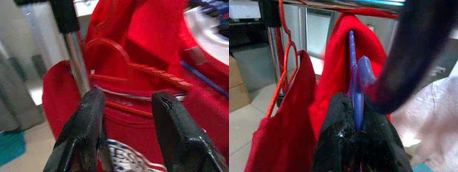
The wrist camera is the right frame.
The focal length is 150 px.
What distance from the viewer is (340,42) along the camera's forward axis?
0.127m

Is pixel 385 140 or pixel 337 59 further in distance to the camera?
pixel 337 59

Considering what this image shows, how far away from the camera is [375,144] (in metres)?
0.060

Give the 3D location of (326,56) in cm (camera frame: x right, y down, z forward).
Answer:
(-1.5, -2.5, 12.6)

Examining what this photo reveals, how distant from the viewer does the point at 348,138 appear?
0.059 meters

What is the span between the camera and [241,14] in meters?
0.854

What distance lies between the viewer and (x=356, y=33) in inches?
5.38

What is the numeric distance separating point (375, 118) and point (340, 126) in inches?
0.68

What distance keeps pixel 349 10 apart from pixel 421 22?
107 millimetres

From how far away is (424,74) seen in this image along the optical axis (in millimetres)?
58

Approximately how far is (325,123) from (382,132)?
25mm

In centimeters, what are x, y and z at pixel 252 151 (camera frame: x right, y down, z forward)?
(-9.6, 7.0, 15.2)

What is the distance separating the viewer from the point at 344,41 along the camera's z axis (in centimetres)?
12.9

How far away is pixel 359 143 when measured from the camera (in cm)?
6.1

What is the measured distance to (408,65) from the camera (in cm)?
5.7

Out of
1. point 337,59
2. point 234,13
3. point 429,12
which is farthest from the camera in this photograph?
point 234,13

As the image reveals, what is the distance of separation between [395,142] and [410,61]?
0.109 ft

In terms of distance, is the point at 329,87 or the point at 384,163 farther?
the point at 329,87

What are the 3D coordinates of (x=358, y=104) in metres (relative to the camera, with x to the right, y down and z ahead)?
(0.008, 0.010, 0.074)

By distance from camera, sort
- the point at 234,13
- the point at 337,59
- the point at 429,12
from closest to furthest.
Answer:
1. the point at 429,12
2. the point at 337,59
3. the point at 234,13

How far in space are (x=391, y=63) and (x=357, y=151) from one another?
0.130 ft

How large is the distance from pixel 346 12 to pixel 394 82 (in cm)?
11.7
